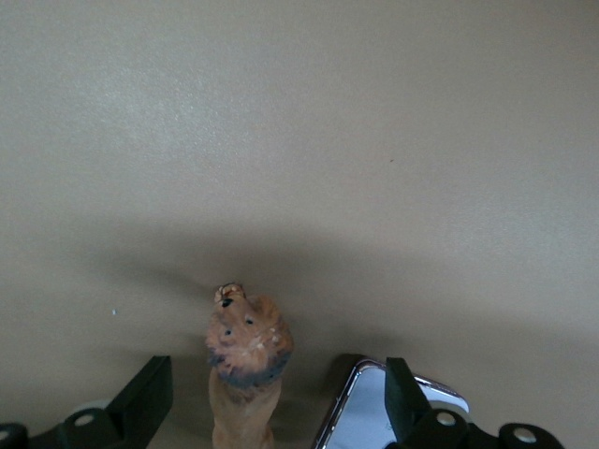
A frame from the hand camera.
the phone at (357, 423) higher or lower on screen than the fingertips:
lower
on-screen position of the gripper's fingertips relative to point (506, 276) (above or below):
below
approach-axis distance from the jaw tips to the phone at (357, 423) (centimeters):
4.1
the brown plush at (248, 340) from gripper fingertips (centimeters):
3.5
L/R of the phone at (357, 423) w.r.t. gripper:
right
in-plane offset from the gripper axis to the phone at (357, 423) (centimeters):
right 4.2, down 5.5
